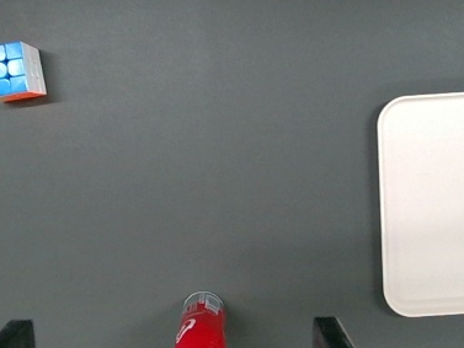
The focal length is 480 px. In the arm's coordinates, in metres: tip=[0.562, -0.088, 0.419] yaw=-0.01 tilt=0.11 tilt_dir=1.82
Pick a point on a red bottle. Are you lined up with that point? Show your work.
Red bottle: pixel (200, 342)
Where the gripper would land: (204, 191)
Error right in the picture ≈ -0.002 m
Error up in the picture ≈ -0.130 m
Picture right, in the arm's axes = (cos(yaw), sin(yaw)) = (cos(-0.01), sin(-0.01)) = (1.000, -0.010)
Picture up, in the arm's axes = (-sin(yaw), cos(yaw)) = (0.010, 1.000)
Move = error right · picture right + error up · picture up = -0.002 · (1.000, -0.010) + (-0.130) · (0.010, 1.000) = (-0.003, -0.130) m
Goal = tip + move = (0.562, -0.088) + (-0.003, -0.130) = (0.559, -0.218) m
Length of the move = √((-0.003)² + (-0.130)²) = 0.130 m
Lined up (within 0.02 m)? 0.130 ≥ 0.02, so no
